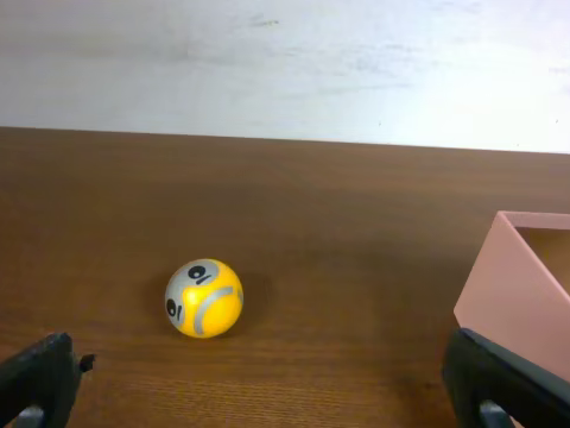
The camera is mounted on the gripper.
fingertip distance (the box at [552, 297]) ... 20.0 centimetres
the yellow toy left or right of hand ... Left
